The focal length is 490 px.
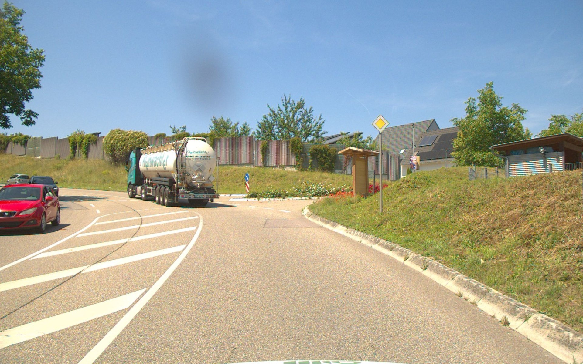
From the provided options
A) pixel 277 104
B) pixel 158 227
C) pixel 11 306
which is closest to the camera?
pixel 11 306

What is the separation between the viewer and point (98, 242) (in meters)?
12.4

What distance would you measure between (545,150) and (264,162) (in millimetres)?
35675

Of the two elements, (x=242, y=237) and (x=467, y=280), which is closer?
(x=467, y=280)

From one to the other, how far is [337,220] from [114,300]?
10.1m

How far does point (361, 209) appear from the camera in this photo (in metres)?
18.3

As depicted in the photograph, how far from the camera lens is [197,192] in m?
27.7

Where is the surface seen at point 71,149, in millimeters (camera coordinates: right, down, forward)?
(-35866, -4453, 78082)

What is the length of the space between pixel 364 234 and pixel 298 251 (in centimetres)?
258

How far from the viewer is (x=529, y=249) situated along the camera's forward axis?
23.3 ft

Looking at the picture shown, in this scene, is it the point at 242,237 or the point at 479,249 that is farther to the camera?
the point at 242,237

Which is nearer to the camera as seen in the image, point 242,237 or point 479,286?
point 479,286

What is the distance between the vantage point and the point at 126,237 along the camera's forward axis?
526 inches

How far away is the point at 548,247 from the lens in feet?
22.5

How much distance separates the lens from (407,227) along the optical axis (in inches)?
473

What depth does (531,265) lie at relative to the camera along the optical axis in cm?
657

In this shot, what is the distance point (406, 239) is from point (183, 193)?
61.4 feet

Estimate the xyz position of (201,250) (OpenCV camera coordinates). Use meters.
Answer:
(-2.08, 1.50, 10.76)

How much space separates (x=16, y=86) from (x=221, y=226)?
25.2 meters

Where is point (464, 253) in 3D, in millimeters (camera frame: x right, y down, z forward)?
(2847, 1194, 8283)

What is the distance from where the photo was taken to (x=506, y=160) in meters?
21.3

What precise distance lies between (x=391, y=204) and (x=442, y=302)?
10956 millimetres

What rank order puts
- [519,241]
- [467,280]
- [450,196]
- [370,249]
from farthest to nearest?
[450,196], [370,249], [519,241], [467,280]
